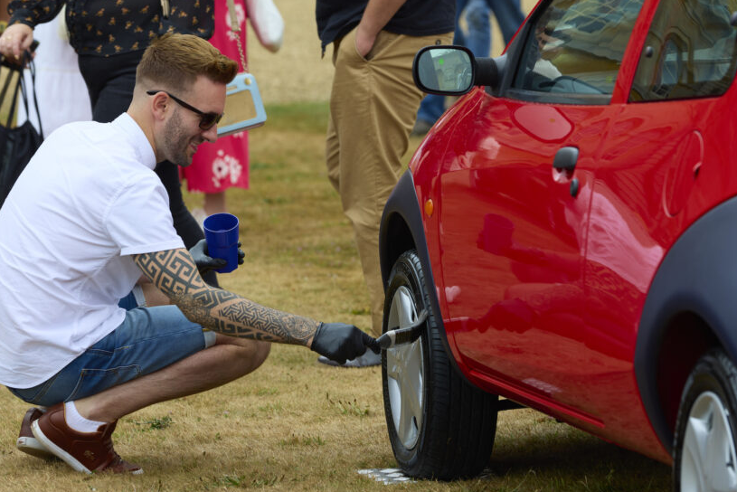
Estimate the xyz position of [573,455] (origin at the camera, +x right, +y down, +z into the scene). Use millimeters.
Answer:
(664, 677, 8422)

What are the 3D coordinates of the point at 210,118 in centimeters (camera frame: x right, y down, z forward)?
(-48, -38, 783)

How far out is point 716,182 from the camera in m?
4.82

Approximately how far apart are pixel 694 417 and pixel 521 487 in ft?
8.51

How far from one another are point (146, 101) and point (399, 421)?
50.5 inches

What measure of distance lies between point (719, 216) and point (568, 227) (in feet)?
3.52

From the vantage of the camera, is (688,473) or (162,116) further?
(162,116)

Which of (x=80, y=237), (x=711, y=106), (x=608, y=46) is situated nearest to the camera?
(x=711, y=106)

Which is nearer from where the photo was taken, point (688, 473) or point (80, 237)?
point (688, 473)

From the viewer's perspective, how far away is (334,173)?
11391 mm

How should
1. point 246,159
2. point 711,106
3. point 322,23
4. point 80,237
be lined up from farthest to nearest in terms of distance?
point 246,159 → point 322,23 → point 80,237 → point 711,106

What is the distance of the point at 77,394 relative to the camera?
7.97 m

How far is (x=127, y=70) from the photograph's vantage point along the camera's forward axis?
10.8 m

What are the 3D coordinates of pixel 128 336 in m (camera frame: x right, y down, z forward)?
(-0.73, 0.28, 7.95)

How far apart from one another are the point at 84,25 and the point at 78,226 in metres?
3.32

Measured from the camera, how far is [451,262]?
720 cm

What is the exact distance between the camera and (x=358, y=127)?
10775 millimetres

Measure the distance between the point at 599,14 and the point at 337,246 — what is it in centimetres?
1030

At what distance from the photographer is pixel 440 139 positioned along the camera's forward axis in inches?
304

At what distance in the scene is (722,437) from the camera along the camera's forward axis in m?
4.84

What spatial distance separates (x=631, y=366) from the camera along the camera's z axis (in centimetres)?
538

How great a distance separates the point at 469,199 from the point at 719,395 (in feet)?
7.24

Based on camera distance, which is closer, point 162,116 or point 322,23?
point 162,116
